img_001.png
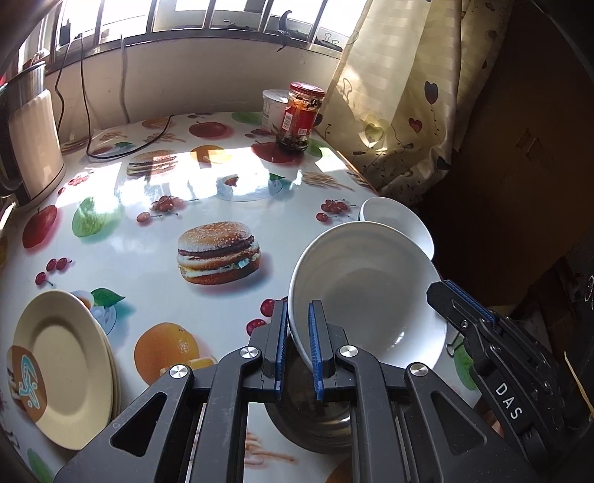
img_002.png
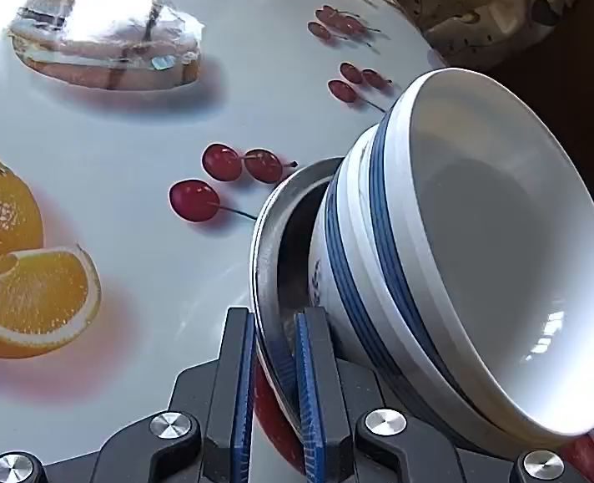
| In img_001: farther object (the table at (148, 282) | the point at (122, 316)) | The table at (148, 282) |
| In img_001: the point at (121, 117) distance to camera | 15 inches |
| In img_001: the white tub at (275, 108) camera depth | 16 inches |
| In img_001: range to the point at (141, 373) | 6 inches |
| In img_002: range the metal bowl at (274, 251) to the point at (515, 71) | 40 inches |
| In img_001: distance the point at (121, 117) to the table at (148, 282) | 19 inches |
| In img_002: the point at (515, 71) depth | 38 inches |
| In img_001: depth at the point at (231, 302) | 8 inches |
